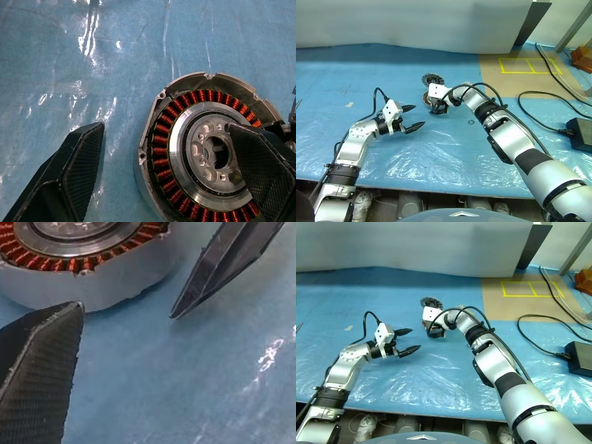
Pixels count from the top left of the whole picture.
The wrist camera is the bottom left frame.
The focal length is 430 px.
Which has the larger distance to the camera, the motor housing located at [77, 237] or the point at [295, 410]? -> the motor housing located at [77, 237]
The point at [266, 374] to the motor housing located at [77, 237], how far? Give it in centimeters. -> around 9.5 centimeters
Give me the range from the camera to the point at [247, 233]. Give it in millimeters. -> around 146 millimeters
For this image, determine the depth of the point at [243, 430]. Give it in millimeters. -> around 148 millimeters
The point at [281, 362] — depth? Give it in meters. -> around 0.162 meters
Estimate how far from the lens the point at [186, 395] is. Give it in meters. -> around 0.159 meters
